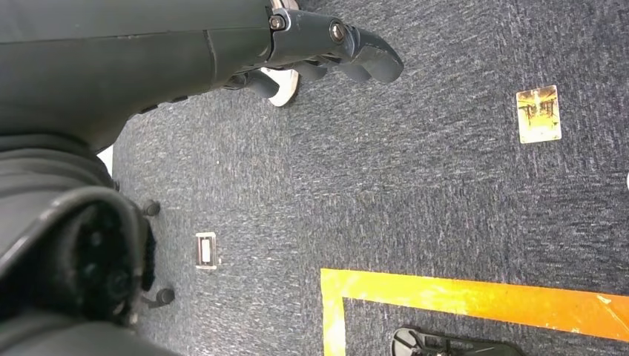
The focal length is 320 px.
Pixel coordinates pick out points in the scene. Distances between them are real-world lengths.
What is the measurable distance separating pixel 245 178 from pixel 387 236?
48.6cm

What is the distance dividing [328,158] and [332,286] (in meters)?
0.304

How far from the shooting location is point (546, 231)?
495mm

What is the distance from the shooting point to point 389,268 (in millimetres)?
664

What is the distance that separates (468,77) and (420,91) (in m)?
0.091

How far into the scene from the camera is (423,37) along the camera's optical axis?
2.085ft

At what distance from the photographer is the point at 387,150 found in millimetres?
677

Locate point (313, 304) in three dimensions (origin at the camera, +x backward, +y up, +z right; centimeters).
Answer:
(-78.9, -31.9, -0.4)

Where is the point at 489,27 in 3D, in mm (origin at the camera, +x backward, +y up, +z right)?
(-559, 261, 308)

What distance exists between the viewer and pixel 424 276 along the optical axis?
61.6cm

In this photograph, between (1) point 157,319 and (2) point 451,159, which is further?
(1) point 157,319

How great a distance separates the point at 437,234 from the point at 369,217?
0.150m

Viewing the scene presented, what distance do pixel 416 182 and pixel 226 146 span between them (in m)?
0.639

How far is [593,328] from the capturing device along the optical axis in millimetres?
455

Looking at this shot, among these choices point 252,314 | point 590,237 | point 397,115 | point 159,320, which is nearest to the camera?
point 590,237

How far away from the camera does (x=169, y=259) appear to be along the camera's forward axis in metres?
1.254

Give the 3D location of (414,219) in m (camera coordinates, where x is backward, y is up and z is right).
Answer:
(-0.634, -0.087, 0.197)

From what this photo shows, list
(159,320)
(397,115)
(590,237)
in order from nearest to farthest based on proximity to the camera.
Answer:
(590,237) < (397,115) < (159,320)

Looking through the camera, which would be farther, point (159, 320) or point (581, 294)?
point (159, 320)

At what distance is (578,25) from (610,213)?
28.4cm

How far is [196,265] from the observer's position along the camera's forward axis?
44.43 inches

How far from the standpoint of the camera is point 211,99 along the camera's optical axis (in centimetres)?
109.6
